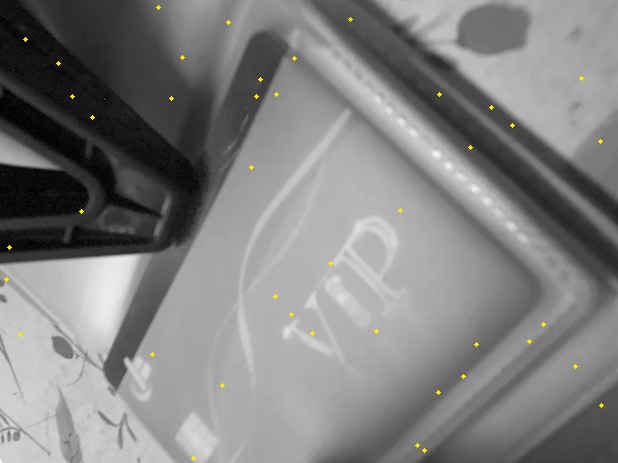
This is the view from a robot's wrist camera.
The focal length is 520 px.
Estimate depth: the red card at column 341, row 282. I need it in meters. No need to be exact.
0.08 m
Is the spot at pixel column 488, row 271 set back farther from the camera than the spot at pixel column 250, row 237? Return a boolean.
False
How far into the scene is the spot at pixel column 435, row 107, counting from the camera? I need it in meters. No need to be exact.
0.07 m
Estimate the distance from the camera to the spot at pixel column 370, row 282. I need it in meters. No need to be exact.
0.08 m
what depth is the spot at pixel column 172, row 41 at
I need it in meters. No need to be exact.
0.09 m
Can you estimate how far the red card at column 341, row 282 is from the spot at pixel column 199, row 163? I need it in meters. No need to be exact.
0.03 m
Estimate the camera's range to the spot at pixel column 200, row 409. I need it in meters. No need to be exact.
0.11 m
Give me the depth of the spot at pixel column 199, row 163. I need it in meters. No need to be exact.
0.09 m
